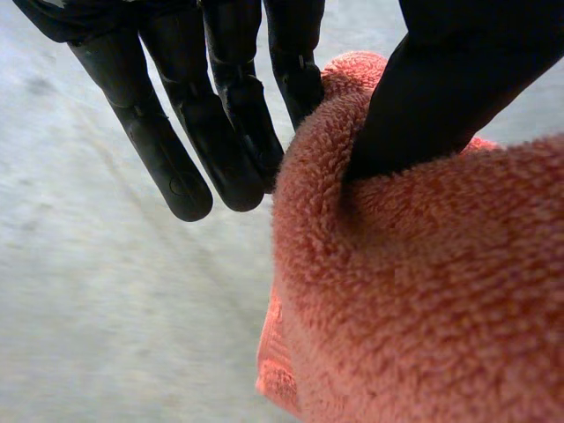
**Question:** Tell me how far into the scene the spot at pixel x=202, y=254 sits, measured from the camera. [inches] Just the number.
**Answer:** 24.2

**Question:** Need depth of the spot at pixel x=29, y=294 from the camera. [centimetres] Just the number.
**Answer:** 52.3

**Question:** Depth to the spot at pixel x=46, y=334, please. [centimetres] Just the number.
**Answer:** 50.6

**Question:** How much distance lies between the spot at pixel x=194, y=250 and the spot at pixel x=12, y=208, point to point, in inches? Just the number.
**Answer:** 12.0

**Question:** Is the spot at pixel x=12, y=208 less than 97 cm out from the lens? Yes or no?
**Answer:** yes

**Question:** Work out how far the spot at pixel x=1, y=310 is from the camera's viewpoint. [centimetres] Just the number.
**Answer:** 50.6

